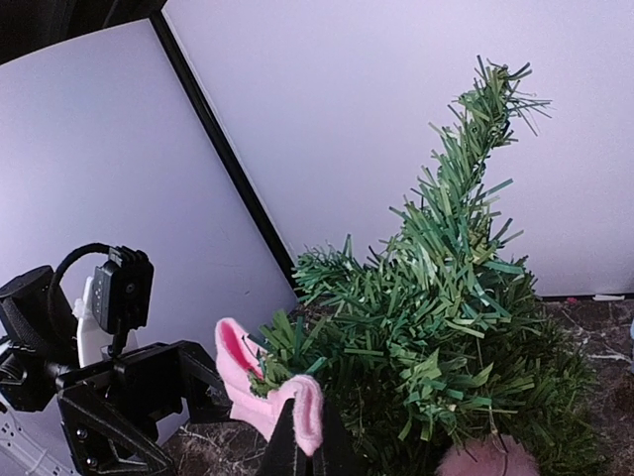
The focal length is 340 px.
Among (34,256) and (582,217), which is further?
(34,256)

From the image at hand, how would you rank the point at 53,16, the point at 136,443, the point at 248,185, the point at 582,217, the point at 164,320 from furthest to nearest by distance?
the point at 53,16
the point at 248,185
the point at 164,320
the point at 582,217
the point at 136,443

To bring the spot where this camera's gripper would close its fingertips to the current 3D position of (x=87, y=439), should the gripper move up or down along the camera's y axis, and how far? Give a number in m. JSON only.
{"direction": "down", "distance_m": 0.065}

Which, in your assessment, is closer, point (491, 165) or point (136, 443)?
point (136, 443)

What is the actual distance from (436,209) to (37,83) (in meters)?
0.832

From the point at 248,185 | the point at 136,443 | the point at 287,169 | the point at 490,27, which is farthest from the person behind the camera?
the point at 248,185

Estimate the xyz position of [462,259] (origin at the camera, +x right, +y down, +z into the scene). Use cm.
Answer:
(5.8, 0.8, 11.9)

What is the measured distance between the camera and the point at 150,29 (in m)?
0.733

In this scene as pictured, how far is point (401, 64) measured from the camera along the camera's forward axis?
512mm

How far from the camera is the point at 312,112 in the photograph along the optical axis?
67.7cm

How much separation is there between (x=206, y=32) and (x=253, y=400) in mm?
853

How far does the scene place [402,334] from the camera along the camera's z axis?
12.8 cm

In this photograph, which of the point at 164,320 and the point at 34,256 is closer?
the point at 34,256

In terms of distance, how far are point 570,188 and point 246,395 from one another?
57.3 cm

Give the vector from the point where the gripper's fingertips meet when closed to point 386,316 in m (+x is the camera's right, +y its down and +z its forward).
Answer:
(0.032, -0.020, 0.042)

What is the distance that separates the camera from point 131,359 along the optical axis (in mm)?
200

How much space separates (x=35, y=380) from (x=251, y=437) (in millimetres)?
464

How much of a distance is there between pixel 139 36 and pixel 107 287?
33.07 inches

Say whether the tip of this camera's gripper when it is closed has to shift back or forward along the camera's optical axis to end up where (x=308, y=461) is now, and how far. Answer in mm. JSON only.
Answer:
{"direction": "back", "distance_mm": 30}

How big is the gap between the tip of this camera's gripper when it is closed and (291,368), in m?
0.021

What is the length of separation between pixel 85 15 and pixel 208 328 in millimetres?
3030

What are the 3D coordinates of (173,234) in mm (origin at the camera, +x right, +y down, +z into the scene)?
(-323, -10, 774)

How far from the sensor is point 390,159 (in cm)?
63.1

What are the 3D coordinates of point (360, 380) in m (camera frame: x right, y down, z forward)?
(0.020, 0.055, 0.125)

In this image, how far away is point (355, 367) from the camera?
4.93 inches

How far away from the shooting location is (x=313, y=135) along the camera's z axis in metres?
0.711

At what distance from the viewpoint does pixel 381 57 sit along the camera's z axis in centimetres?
52.4
